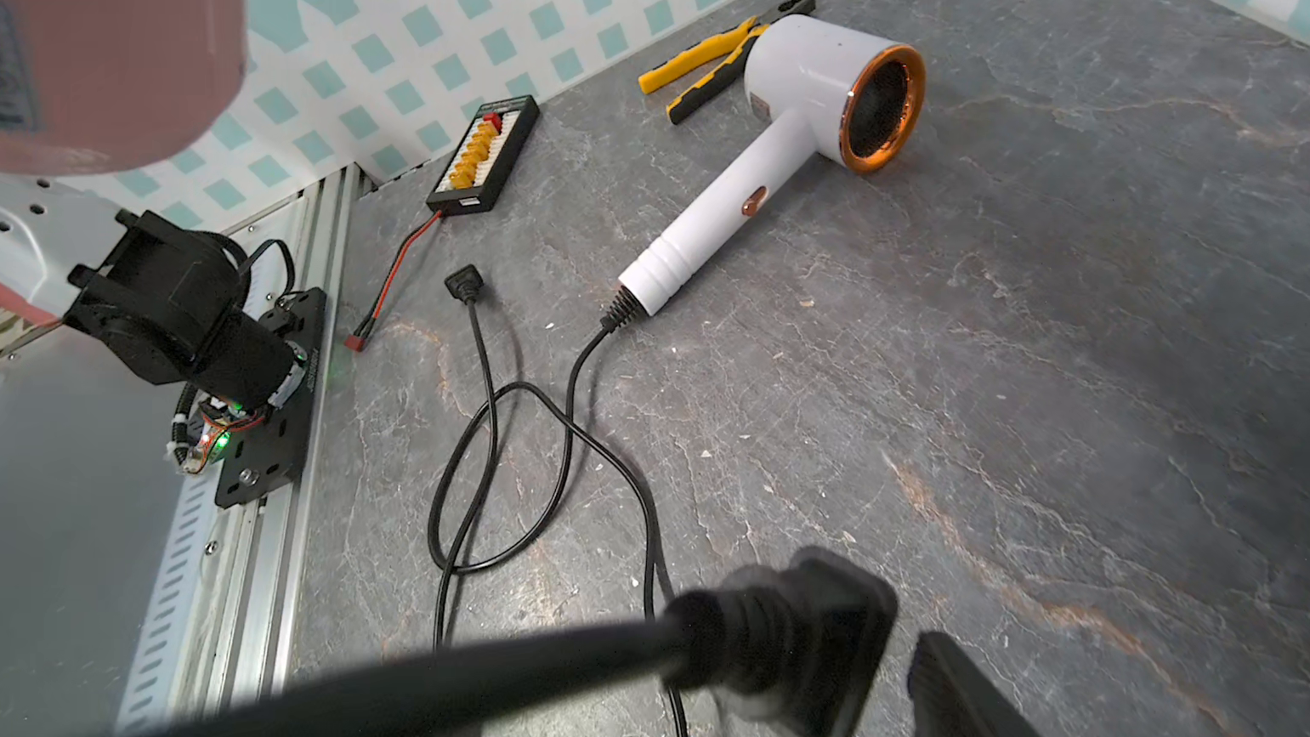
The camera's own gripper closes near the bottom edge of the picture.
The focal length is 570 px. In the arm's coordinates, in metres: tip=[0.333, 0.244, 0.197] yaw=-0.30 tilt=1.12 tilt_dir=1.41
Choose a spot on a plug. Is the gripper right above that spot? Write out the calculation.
Plug: at (467, 283)
Going straight down, the gripper lands at: (687, 697)
Error right in the picture ≈ -0.227 m
Error up in the picture ≈ 0.302 m
Picture right, in the arm's axes = (cos(yaw), sin(yaw)) = (cos(-0.30), sin(-0.30)) = (0.955, -0.296)
Picture up, in the arm's axes = (-sin(yaw), cos(yaw)) = (0.296, 0.955)
Move = error right × picture right + error up × picture up = -0.227 × (0.955, -0.296) + 0.302 × (0.296, 0.955) = (-0.127, 0.356) m
Goal = tip + move = (0.333, 0.244) + (-0.127, 0.356) = (0.206, 0.600) m
Length of the move = √((-0.127)² + 0.356²) = 0.378 m
Lined up (within 0.02 m)? 0.378 ≥ 0.02, so no
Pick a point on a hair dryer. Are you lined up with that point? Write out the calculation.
Hair dryer: at (835, 84)
Going straight down, the gripper lands at: (687, 697)
Error right in the picture ≈ 0.065 m
Error up in the picture ≈ 0.336 m
Picture right, in the arm's axes = (cos(yaw), sin(yaw)) = (cos(-0.30), sin(-0.30)) = (0.955, -0.296)
Picture up, in the arm's axes = (-sin(yaw), cos(yaw)) = (0.296, 0.955)
Move = error right × picture right + error up × picture up = 0.065 × (0.955, -0.296) + 0.336 × (0.296, 0.955) = (0.162, 0.302) m
Goal = tip + move = (0.333, 0.244) + (0.162, 0.302) = (0.495, 0.546) m
Length of the move = √(0.162² + 0.302²) = 0.343 m
Lined up (within 0.02 m)? 0.343 ≥ 0.02, so no
